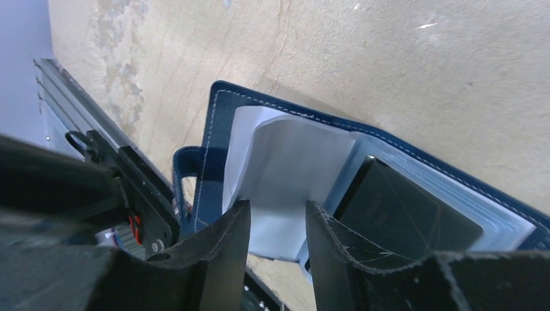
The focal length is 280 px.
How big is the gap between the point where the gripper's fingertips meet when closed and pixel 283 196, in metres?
0.007

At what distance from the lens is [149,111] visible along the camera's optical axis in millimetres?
269

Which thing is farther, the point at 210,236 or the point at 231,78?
the point at 231,78

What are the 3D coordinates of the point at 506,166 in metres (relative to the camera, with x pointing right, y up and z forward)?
(0.088, -0.003, 0.108)

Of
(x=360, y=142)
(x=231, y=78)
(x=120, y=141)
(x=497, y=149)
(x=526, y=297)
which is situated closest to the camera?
(x=526, y=297)

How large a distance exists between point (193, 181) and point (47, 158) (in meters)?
0.169

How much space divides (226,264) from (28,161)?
0.206 feet

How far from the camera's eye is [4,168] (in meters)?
0.077

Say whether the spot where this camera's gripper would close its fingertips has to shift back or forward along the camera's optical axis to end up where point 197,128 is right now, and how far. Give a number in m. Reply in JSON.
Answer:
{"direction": "forward", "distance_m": 0.079}

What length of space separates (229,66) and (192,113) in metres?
0.060

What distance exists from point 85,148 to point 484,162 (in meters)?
0.406

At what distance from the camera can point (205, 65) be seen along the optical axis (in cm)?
20.4

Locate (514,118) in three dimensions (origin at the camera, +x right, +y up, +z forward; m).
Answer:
(0.087, 0.015, 0.104)

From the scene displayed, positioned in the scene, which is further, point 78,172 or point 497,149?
point 497,149

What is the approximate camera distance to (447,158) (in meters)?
0.120

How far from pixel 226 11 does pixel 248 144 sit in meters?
0.100

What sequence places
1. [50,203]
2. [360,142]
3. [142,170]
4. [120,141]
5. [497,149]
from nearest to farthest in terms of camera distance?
[50,203] → [497,149] → [360,142] → [142,170] → [120,141]

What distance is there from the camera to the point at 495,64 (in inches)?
4.07

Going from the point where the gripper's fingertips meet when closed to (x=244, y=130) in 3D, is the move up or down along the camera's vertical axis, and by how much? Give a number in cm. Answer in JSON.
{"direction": "up", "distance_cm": 4.0}

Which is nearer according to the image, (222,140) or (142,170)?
(222,140)

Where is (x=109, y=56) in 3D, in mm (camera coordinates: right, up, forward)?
(-182, 110, 297)

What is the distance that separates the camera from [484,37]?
10.4 centimetres

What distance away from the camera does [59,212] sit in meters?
0.088

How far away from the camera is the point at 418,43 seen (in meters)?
0.118

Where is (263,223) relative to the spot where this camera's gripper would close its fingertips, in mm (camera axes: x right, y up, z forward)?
(-7, -9, 7)

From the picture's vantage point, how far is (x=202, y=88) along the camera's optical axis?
21.2 centimetres

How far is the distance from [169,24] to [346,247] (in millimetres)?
219
